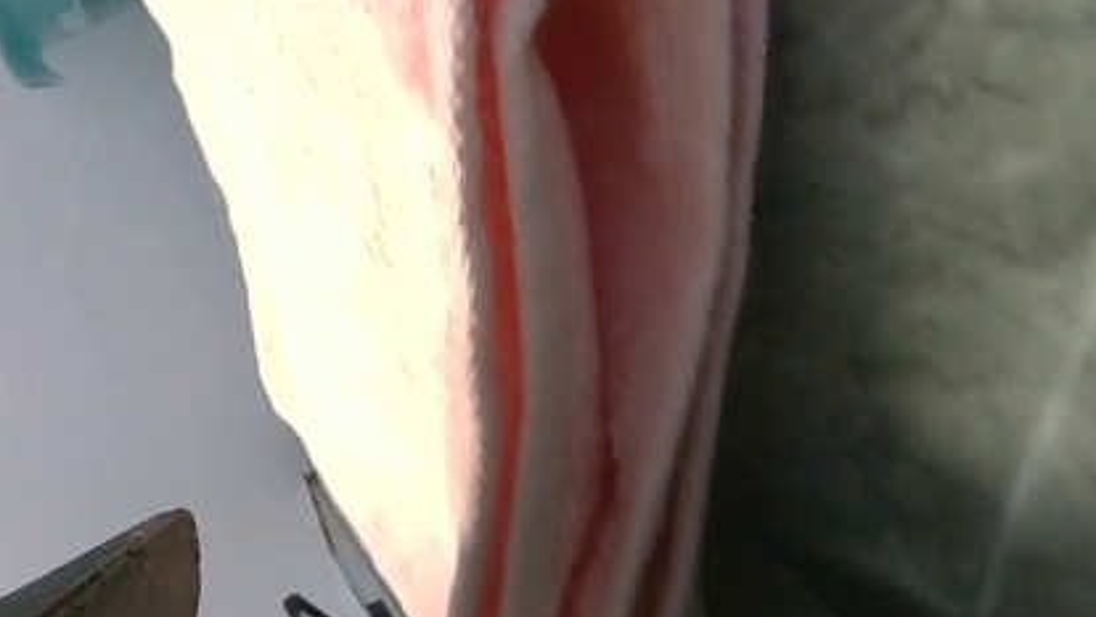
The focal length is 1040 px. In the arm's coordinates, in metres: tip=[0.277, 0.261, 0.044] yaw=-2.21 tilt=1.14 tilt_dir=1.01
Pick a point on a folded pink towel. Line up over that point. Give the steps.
Folded pink towel: at (549, 308)
Going straight down, the gripper lands at: (669, 451)
Offset right in the image ≈ 0.009 m, after correcting for the viewing angle (in raw pixels, the point is left of the landing spot)
Offset up in the image ≈ 0.055 m
Image right, in the arm's axes = (cos(yaw), sin(yaw)) = (cos(-2.21), sin(-2.21)) = (-0.597, -0.803)
Image up, in the arm's axes = (-sin(yaw), cos(yaw)) = (0.803, -0.597)
Move = offset right × image right + offset up × image up = 0.009 × (-0.597, -0.803) + 0.055 × (0.803, -0.597) = (0.039, -0.040) m
New position = tip + move = (0.277, 0.261) + (0.039, -0.040) = (0.316, 0.221) m
Length of the move = √(0.039² + (-0.040)²) = 0.056 m
Lined up before the move (within 0.02 m)? 0.056 ≥ 0.02, so no
